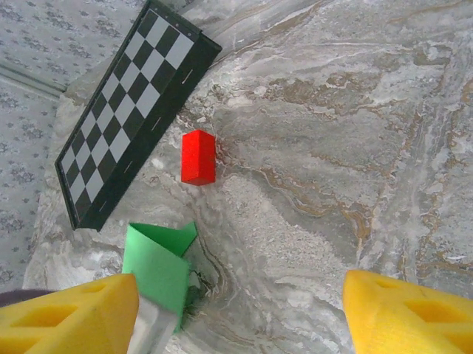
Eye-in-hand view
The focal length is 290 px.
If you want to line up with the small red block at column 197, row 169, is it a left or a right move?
For the small red block at column 197, row 169, it's left.
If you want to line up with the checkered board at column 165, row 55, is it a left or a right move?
For the checkered board at column 165, row 55, it's left.
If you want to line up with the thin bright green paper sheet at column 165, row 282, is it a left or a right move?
For the thin bright green paper sheet at column 165, row 282, it's left.
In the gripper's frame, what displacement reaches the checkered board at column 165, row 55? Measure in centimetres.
Using the gripper's own axes, the move from the fingertips to the checkered board at column 165, row 55 is 10.0 centimetres left, 5.5 centimetres up and 36.4 centimetres forward.
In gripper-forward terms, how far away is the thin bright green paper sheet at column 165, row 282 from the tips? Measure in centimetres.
13.3 centimetres from the fingertips.
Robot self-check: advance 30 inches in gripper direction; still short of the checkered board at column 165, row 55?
No
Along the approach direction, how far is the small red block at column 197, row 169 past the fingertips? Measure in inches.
9.1 inches along the approach axis.
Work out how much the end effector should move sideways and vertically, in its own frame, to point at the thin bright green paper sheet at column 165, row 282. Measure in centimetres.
The in-plane displacement from the gripper axis to the thin bright green paper sheet at column 165, row 282 amounts to 6.8 centimetres left and 13.2 centimetres down.
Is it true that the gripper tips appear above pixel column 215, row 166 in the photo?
No.
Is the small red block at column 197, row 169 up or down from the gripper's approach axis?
For pointing at the small red block at column 197, row 169, the required vertical shift in the tool frame is down.
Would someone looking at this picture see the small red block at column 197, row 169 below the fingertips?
No.
